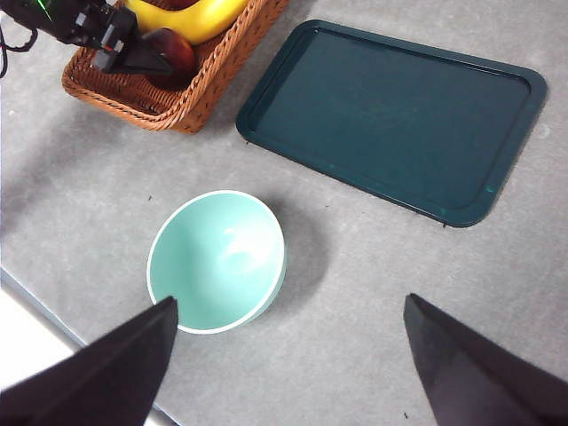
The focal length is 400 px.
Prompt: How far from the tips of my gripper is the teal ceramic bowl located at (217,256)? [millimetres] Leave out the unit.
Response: 268

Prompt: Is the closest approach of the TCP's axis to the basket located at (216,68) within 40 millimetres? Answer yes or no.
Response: no

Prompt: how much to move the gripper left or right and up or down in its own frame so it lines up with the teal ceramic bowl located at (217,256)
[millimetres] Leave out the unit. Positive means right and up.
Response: [-70, -106]

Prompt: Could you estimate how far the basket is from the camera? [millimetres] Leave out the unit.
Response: 400

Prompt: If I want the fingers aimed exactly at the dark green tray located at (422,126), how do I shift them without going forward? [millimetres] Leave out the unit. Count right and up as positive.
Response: [122, 11]

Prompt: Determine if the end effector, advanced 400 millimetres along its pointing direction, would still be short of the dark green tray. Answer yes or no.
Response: no

